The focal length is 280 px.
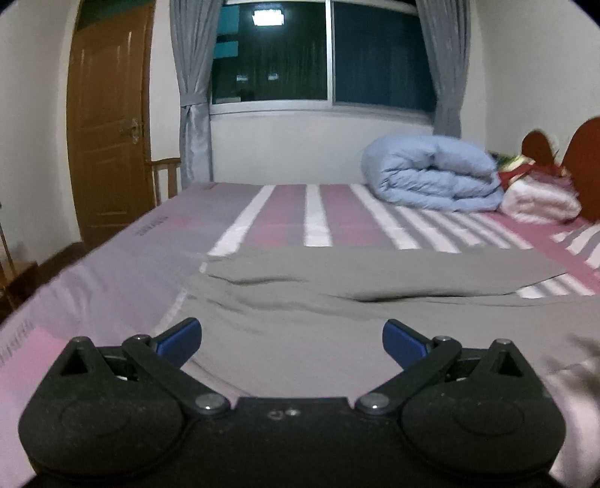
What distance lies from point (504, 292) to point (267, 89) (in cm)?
172.3

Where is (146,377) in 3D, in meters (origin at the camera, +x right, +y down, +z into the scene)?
(-0.044, 0.036, 0.070)

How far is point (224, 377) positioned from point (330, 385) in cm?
10.6

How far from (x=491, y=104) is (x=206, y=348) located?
2.275 m

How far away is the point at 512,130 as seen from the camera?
1271 millimetres

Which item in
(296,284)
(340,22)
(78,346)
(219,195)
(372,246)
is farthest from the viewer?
(340,22)

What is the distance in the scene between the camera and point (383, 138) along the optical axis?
41.12 inches

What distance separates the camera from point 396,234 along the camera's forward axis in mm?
644

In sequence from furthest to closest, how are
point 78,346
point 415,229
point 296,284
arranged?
point 415,229
point 296,284
point 78,346

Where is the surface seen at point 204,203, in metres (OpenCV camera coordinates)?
(-0.314, -0.187, 0.942)

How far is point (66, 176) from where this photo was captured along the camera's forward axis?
1575 millimetres

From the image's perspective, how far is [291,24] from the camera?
54.41 inches

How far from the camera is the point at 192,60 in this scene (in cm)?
130.2

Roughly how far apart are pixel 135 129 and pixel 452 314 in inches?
77.15

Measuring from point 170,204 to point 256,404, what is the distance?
1015 mm

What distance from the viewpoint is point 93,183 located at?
1.623 m

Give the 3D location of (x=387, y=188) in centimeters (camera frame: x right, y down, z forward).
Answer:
(32.3, -23.5, 90.6)

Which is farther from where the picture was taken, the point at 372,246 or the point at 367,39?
the point at 367,39

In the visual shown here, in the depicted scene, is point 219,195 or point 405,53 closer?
point 219,195

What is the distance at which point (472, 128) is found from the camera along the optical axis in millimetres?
1576

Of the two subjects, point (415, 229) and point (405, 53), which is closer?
point (415, 229)

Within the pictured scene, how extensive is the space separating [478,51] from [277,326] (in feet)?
7.745

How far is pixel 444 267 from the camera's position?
0.465 metres
